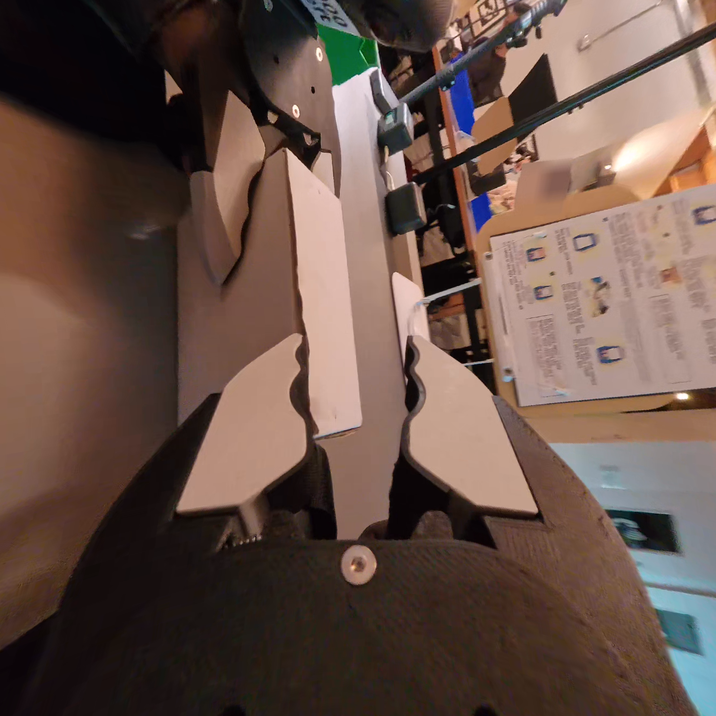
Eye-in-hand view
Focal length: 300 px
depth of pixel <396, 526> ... 14.8 inches.
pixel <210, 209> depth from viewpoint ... 5.9 inches.
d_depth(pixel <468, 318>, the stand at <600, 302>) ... 54.3 inches.
